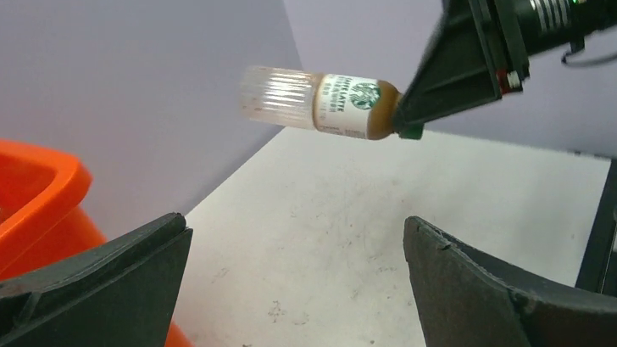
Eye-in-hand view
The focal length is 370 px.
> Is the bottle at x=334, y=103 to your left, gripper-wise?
no
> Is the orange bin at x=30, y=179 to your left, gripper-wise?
yes
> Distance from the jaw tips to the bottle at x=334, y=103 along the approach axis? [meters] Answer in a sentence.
Looking down the gripper's axis, the fingertips are behind the bottle at x=334, y=103 by 0.161 meters.
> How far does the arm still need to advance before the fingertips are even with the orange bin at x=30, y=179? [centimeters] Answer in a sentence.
The fingertips would draw level with the orange bin at x=30, y=179 after a forward move of 13.4 centimeters.
